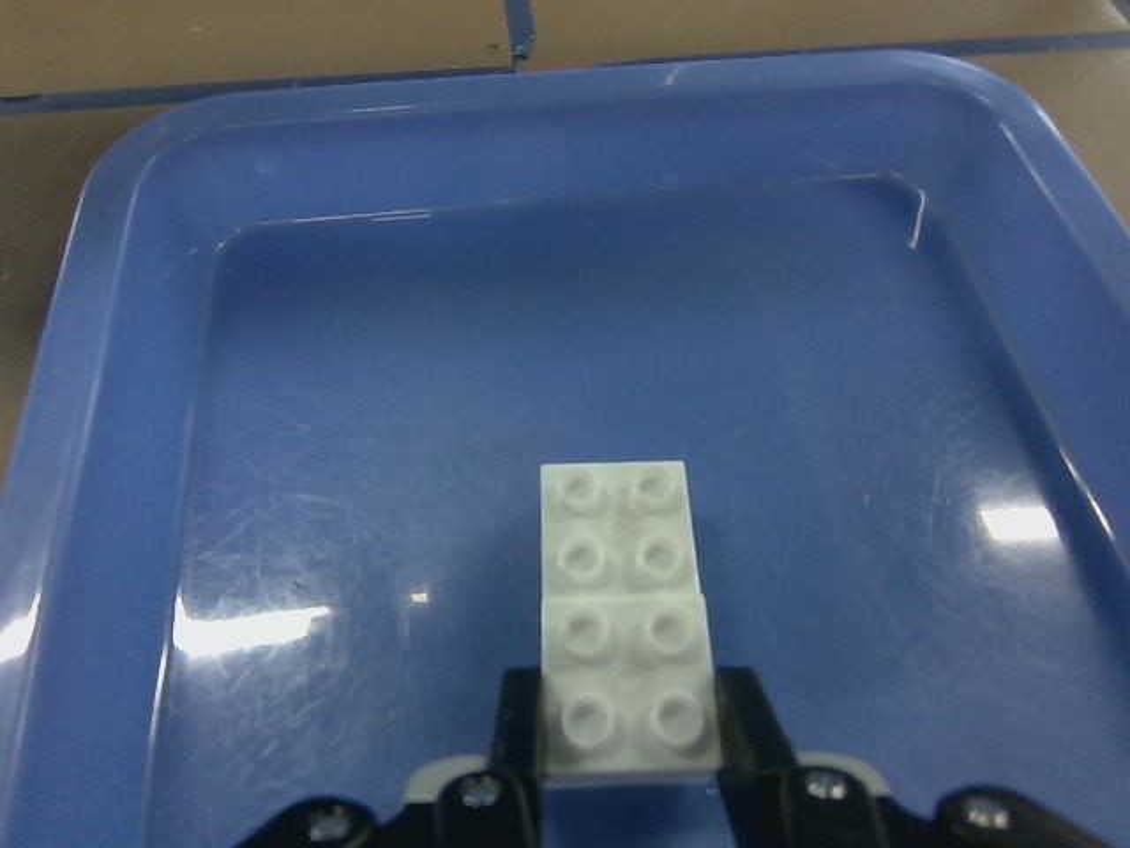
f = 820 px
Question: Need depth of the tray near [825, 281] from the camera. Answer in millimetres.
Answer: roughly 240 mm

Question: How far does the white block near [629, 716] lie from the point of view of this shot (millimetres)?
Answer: roughly 149 mm

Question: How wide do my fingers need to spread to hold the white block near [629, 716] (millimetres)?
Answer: roughly 31 mm

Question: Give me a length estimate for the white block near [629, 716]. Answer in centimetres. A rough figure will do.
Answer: roughly 6 cm

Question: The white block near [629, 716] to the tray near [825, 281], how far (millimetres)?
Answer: roughly 146 mm

